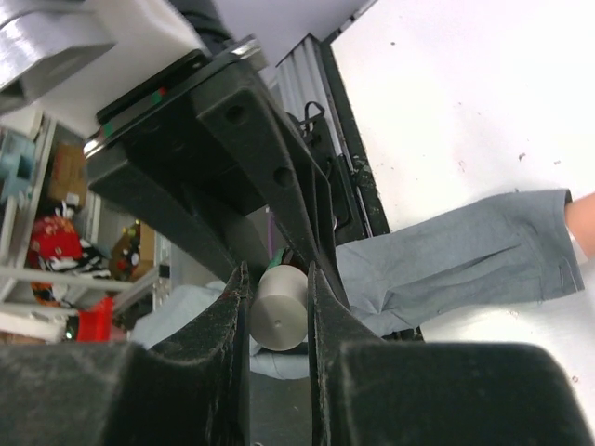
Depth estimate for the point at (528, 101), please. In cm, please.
37.4 cm

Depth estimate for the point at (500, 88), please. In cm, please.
39.7 cm

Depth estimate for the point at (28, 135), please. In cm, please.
215.5 cm

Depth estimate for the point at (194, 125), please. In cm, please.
14.0 cm

